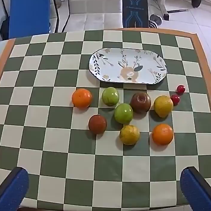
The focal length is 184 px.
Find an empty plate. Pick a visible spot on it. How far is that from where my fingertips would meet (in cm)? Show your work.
Where the fingertips would meet: pixel (103, 161), depth ≈ 13.1 cm
Empty plate: pixel (128, 66), depth ≈ 64.8 cm
Ahead = object depth − fingertip depth = 64.8 − 13.1 = 51.7 cm
Right of the fingertips ≈ 8.8 cm
Down from the fingertips ≈ -20.8 cm
Distance = √(ahead² + right² + down²) = √(51.7² + 8.8² + (-20.8)²) = 56.4 cm
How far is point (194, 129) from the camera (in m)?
0.552
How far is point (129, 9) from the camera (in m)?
1.679
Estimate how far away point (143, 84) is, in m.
0.624
